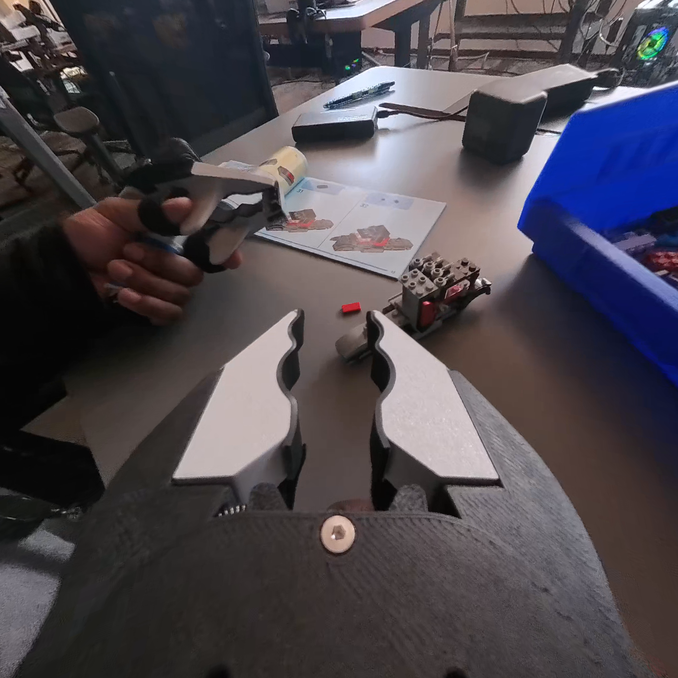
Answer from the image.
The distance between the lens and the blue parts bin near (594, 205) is 232 mm.
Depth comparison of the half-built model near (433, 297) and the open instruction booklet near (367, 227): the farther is the open instruction booklet.
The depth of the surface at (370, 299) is 253 mm.
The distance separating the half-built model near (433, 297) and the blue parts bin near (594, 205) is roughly 174 mm.
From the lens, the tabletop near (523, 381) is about 193 mm away.
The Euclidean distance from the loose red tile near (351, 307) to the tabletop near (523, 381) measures 138 mm.
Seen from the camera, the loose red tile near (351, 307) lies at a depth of 246 mm.
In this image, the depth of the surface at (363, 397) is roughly 203 mm.
